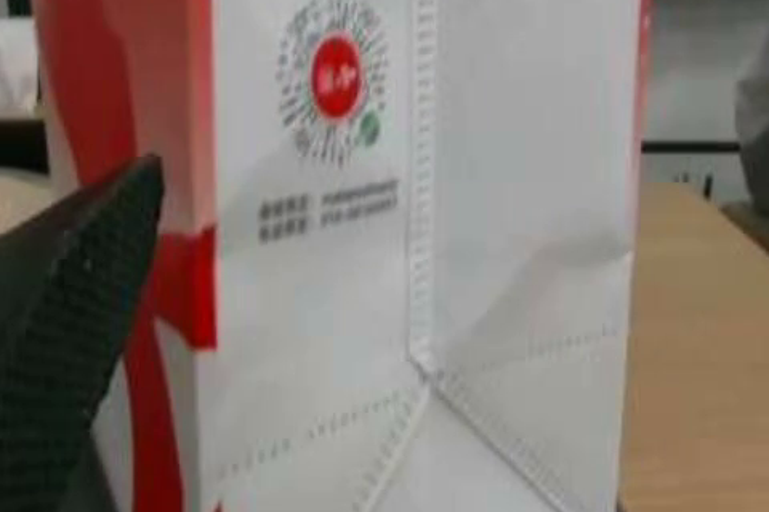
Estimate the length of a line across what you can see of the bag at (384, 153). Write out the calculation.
Actual size: about 23.8 cm
Opposite edges: (53, 153), (638, 153)
Size in pixels = 638 - 53 = 585 px
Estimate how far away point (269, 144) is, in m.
0.24
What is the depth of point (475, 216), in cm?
29.1
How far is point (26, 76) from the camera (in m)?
0.76
